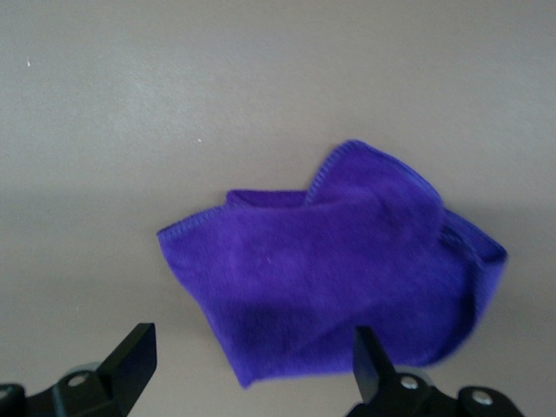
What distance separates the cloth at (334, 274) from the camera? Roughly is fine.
It's about 19 cm away.
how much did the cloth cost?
can't tell from the photo
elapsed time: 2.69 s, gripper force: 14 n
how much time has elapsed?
2.69 s
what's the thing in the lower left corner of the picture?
it's a black gripper finger, probably part of the robot or hand-held gripper.
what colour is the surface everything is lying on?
it's a plain greyish beige.
